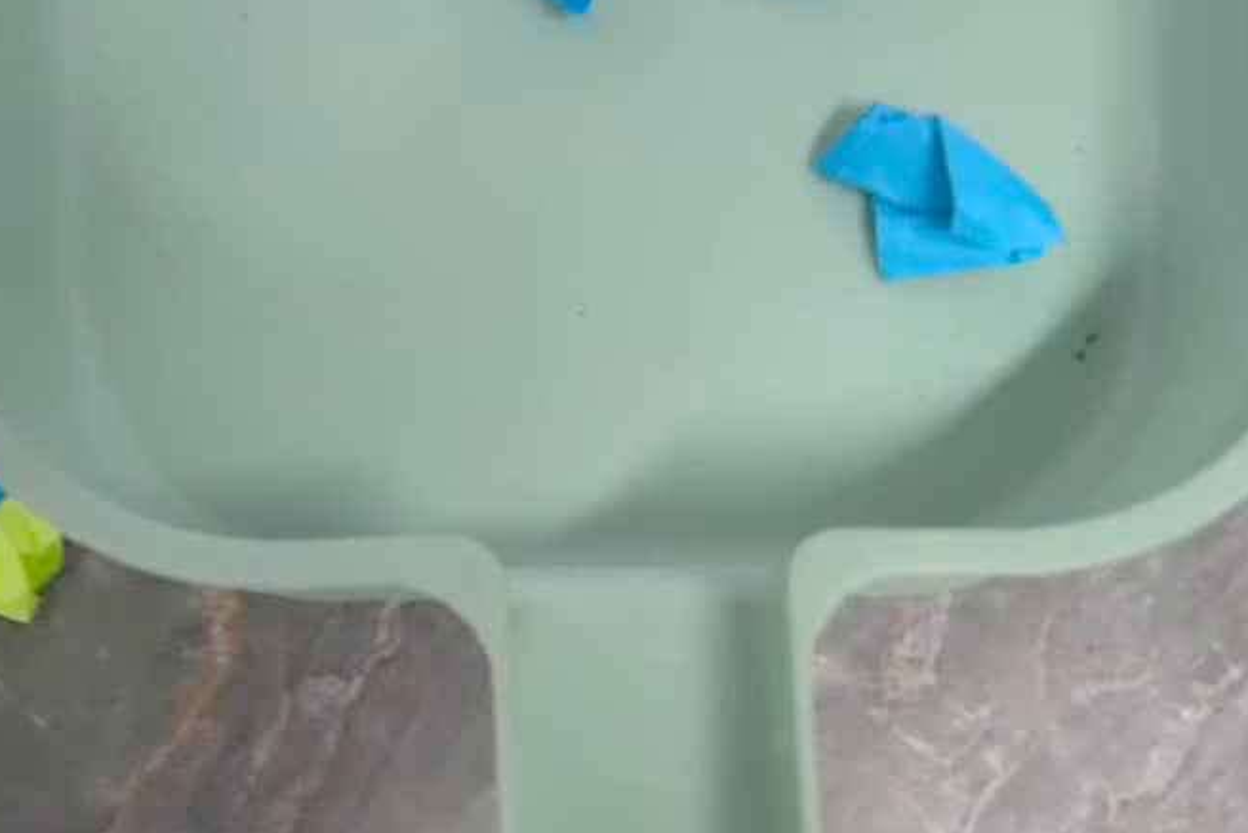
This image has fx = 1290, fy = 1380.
Suppose the image were accidentally flipped left-to-right. On which side of centre would the blue scrap near 949,208 then be, right or left? -> left
Suppose the blue scrap near 949,208 leans over sideways onto the pale green dustpan near 391,286. Which side of the blue scrap near 949,208 should be propped, left or right, camera's view? -> left
